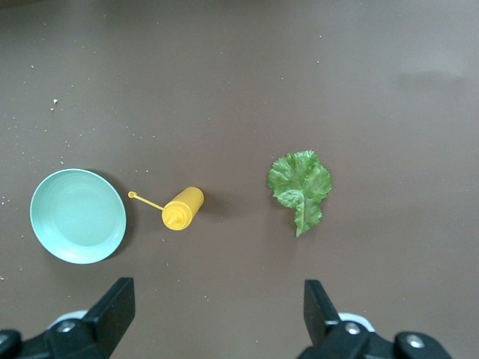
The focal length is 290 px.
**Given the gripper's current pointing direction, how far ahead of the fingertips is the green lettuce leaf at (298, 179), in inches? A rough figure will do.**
16 in

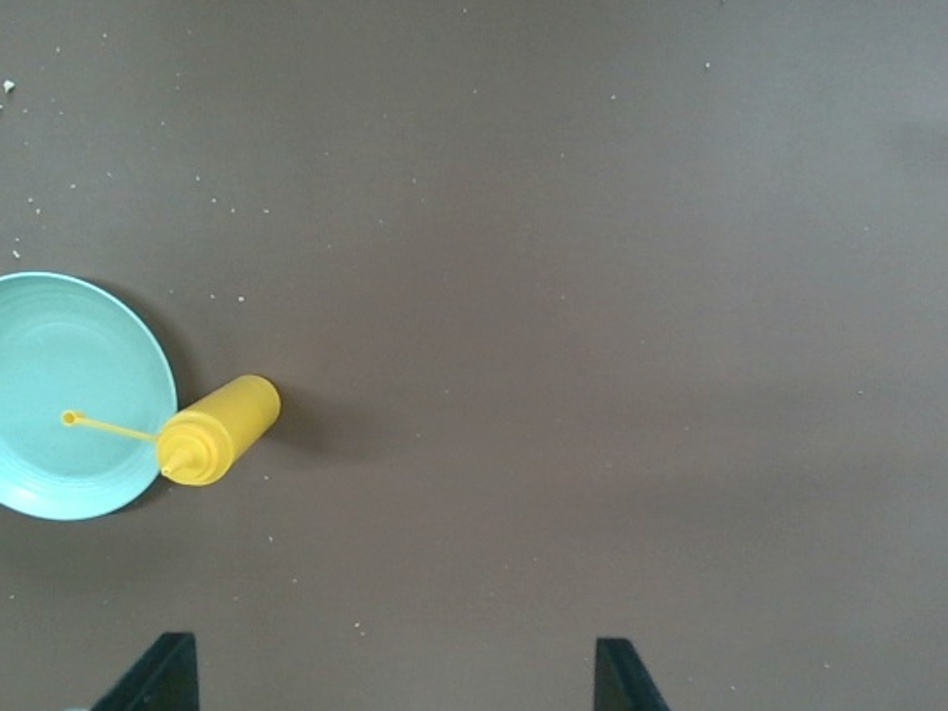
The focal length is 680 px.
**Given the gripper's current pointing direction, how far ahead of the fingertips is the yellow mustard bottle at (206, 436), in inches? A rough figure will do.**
10 in

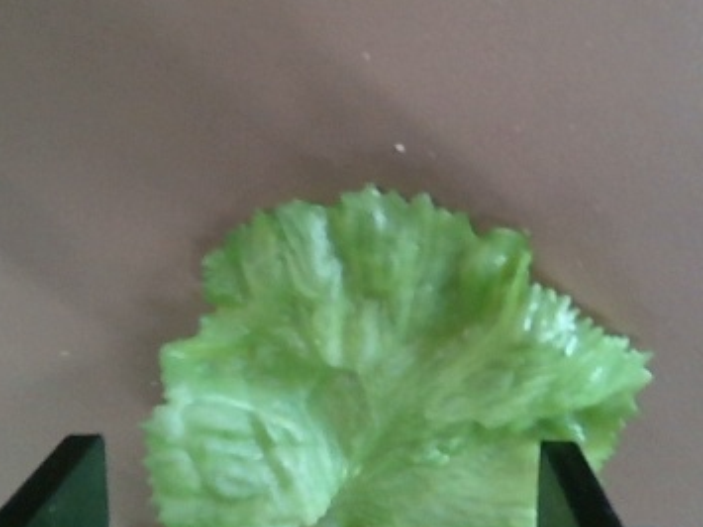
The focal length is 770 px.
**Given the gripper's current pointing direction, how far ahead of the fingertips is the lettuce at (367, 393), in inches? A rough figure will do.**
1 in

